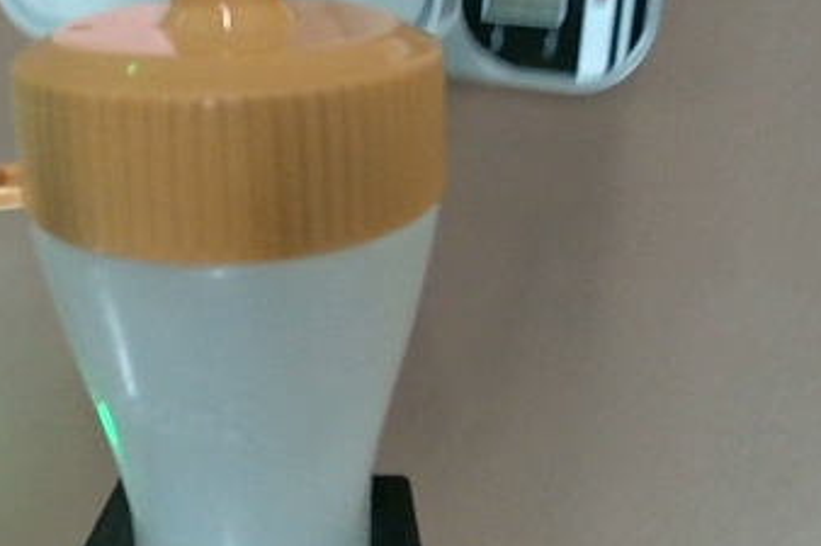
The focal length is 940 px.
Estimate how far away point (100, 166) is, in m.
0.08
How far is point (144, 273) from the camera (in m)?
0.09
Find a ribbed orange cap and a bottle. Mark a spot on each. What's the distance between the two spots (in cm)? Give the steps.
Ribbed orange cap: at (236, 122), depth ≈ 8.0 cm
Bottle: at (231, 171), depth ≈ 8.1 cm
Gap in the image plane ≈ 0.4 cm
Depth gap = 8.1 − 8.0 = 0.1 cm
Total distance = √(gap in the image plane² + depth gap²) = √(0.4² + 0.1²) = 0.4 cm
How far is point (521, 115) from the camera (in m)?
0.28
